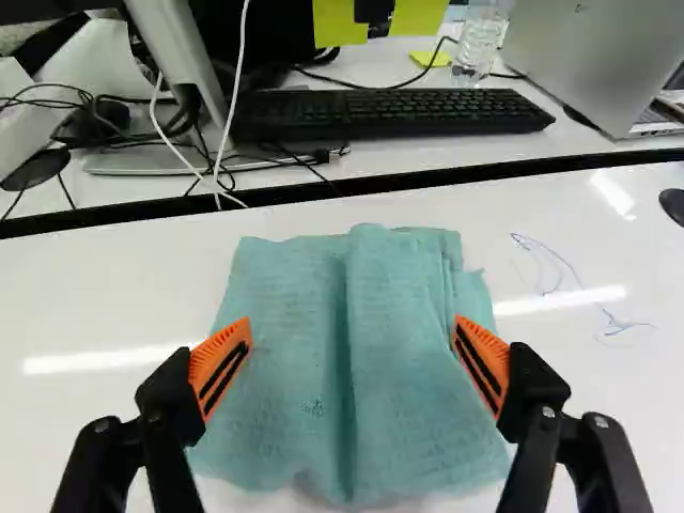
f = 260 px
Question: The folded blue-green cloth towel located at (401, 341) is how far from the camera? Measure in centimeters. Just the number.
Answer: 18.1

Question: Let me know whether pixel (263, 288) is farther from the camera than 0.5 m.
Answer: no

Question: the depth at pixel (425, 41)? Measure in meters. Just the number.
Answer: 0.595

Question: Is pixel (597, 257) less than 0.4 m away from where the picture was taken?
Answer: yes

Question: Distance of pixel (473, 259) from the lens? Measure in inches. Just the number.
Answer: 10.1

